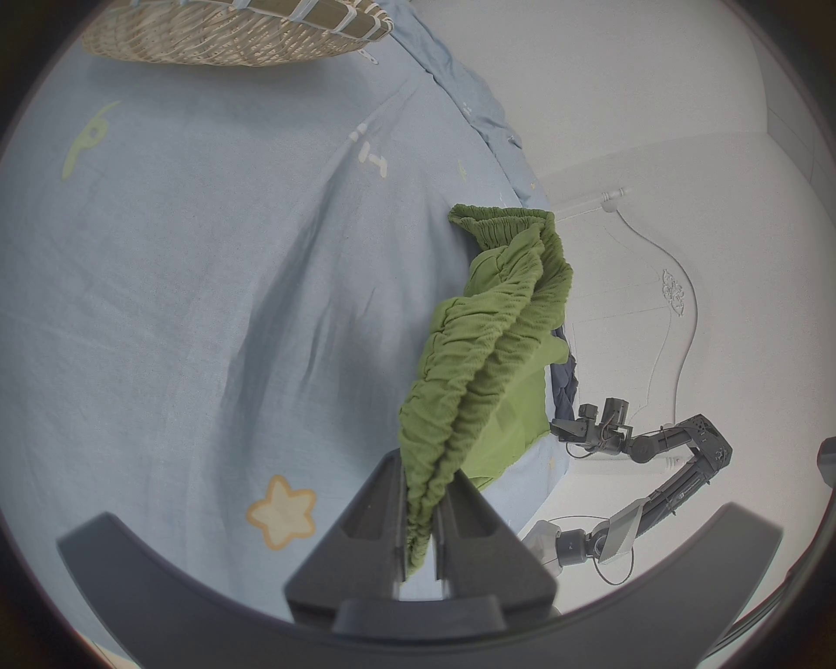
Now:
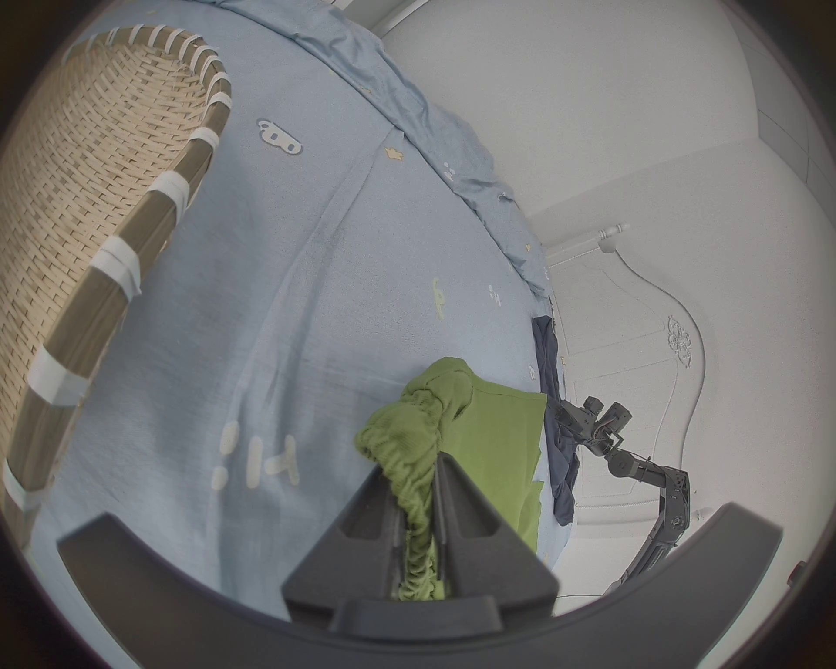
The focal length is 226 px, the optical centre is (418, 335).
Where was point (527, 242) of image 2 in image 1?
[532, 182]
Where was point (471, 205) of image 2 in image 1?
[484, 138]
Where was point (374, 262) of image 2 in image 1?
[423, 127]
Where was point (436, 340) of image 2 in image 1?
[461, 187]
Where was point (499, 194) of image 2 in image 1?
[508, 137]
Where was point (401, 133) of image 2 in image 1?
[431, 76]
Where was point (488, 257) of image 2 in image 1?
[497, 177]
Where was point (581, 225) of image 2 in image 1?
[587, 188]
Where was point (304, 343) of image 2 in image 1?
[391, 134]
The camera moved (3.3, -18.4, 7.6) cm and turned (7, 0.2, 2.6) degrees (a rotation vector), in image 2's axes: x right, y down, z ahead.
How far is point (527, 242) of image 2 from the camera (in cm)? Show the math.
In image 1: (532, 182)
Lens distortion: too large to triangulate
Depth ≈ 64.6 cm
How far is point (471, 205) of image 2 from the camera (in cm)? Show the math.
In image 1: (484, 138)
Lens distortion: too large to triangulate
Depth ≈ 47.2 cm
